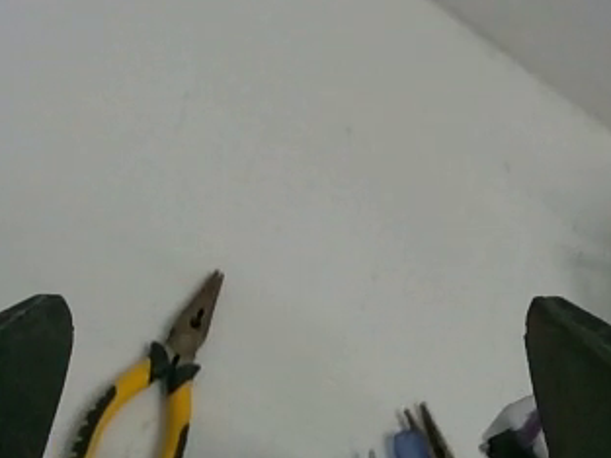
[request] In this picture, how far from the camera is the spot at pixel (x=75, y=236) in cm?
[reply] 47.8
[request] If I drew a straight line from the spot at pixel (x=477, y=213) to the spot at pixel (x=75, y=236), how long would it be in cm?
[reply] 35.1
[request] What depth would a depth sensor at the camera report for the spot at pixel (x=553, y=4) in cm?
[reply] 75.9
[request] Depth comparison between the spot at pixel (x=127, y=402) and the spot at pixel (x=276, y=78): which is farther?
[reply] spot at pixel (x=276, y=78)
